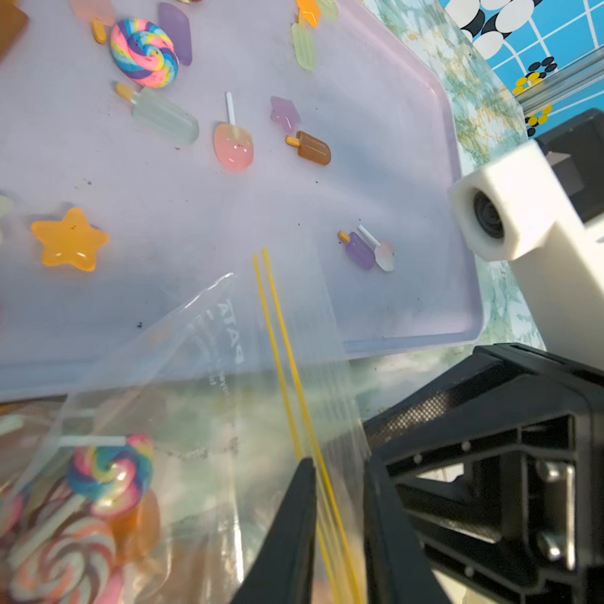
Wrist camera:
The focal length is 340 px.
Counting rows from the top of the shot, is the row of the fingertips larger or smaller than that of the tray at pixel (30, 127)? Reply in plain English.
The row number is larger for the fingertips.
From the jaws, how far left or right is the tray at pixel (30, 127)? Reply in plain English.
I need to move sideways to line up with the tray, and the move is 4.5 inches left.
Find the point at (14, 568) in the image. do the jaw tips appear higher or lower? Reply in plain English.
In the image, the jaw tips appear higher than the point at (14, 568).
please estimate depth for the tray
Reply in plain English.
The range from the camera to the tray is 5.0 inches.
